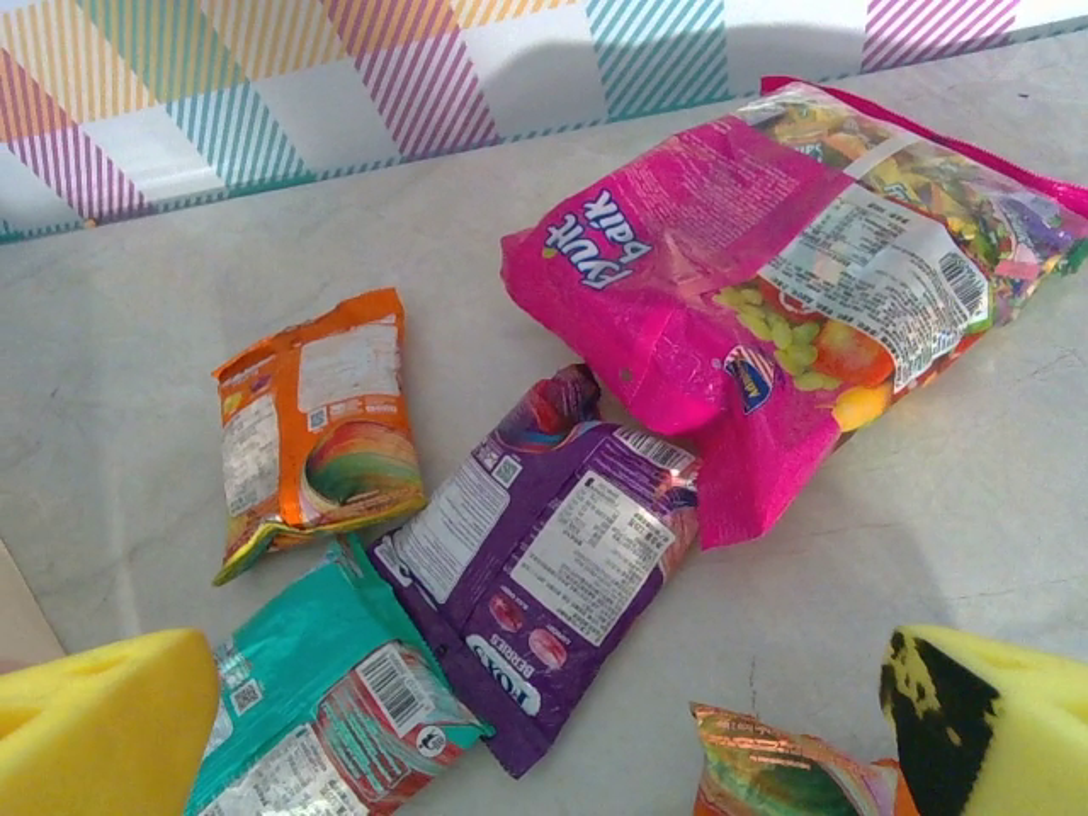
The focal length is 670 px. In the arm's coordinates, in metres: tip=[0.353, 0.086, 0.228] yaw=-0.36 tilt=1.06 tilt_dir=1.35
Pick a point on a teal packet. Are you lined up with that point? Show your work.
Teal packet: pixel (342, 718)
Going straight down, the gripper lands at: (682, 783)
Error right in the image ≈ -0.134 m
Error up in the image ≈ 0.024 m
Image right, in the arm's axes = (cos(yaw), sin(yaw)) = (cos(-0.36), sin(-0.36)) = (0.936, -0.352)
Image up, in the arm's axes = (-sin(yaw), cos(yaw)) = (0.352, 0.936)
Move = error right · image right + error up · image up = -0.134 · (0.936, -0.352) + 0.024 · (0.352, 0.936) = (-0.117, 0.070) m
Goal = tip + move = (0.353, 0.086) + (-0.117, 0.070) = (0.236, 0.156) m
Distance to move = √((-0.117)² + 0.070²) = 0.136 m
Lined up (within 0.02 m)? 0.136 ≥ 0.02, so no
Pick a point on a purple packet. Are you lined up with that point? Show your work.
Purple packet: pixel (531, 561)
Going straight down, the gripper lands at: (682, 783)
Error right in the image ≈ -0.052 m
Error up in the image ≈ 0.084 m
Image right, in the arm's axes = (cos(yaw), sin(yaw)) = (cos(-0.36), sin(-0.36)) = (0.936, -0.352)
Image up, in the arm's axes = (-sin(yaw), cos(yaw)) = (0.352, 0.936)
Move = error right · image right + error up · image up = -0.052 · (0.936, -0.352) + 0.084 · (0.352, 0.936) = (-0.019, 0.097) m
Goal = tip + move = (0.353, 0.086) + (-0.019, 0.097) = (0.334, 0.183) m
Distance to move = √((-0.019)² + 0.097²) = 0.099 m
Lined up (within 0.02 m)? 0.099 ≥ 0.02, so no
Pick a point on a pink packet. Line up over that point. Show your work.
Pink packet: pixel (799, 259)
Going straight down, the gripper lands at: (682, 783)
Error right in the image ≈ 0.087 m
Error up in the image ≈ 0.209 m
Image right, in the arm's axes = (cos(yaw), sin(yaw)) = (cos(-0.36), sin(-0.36)) = (0.936, -0.352)
Image up, in the arm's axes = (-sin(yaw), cos(yaw)) = (0.352, 0.936)
Move = error right · image right + error up · image up = 0.087 · (0.936, -0.352) + 0.209 · (0.352, 0.936) = (0.155, 0.165) m
Goal = tip + move = (0.353, 0.086) + (0.155, 0.165) = (0.508, 0.251) m
Distance to move = √(0.155² + 0.165²) = 0.226 m
Lined up before moving (within 0.02 m)? 0.226 ≥ 0.02, so no
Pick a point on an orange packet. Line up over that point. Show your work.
Orange packet: pixel (318, 451)
Going straight down, the gripper lands at: (682, 783)
Error right in the image ≈ -0.166 m
Error up in the image ≈ 0.155 m
Image right, in the arm's axes = (cos(yaw), sin(yaw)) = (cos(-0.36), sin(-0.36)) = (0.936, -0.352)
Image up, in the arm's axes = (-sin(yaw), cos(yaw)) = (0.352, 0.936)
Move = error right · image right + error up · image up = -0.166 · (0.936, -0.352) + 0.155 · (0.352, 0.936) = (-0.101, 0.204) m
Goal = tip + move = (0.353, 0.086) + (-0.101, 0.204) = (0.252, 0.290) m
Distance to move = √((-0.101)² + 0.204²) = 0.228 m
Lined up before moving (within 0.02 m)? 0.228 ≥ 0.02, so no
